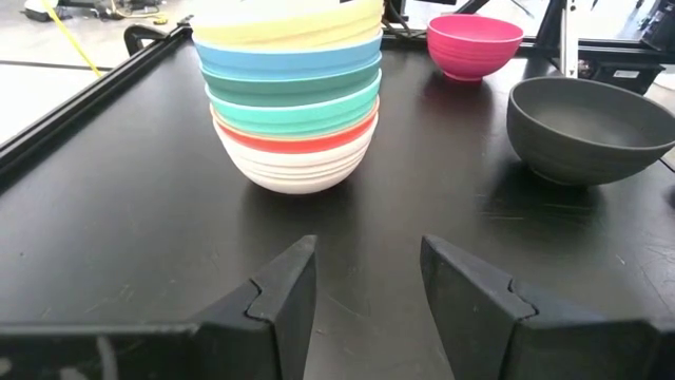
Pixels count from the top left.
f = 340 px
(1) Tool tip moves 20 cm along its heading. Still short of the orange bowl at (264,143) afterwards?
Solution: Nope
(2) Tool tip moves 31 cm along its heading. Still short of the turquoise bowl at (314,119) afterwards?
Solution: Nope
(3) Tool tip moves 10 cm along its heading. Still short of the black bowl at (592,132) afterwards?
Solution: Yep
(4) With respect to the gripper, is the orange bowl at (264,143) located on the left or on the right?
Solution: Left
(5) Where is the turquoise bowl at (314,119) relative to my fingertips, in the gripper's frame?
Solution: Left 2.9 cm, up 2.1 cm and forward 15.2 cm
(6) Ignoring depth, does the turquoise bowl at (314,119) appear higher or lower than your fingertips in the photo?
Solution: Higher
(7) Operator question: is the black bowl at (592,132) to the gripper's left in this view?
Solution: Nope
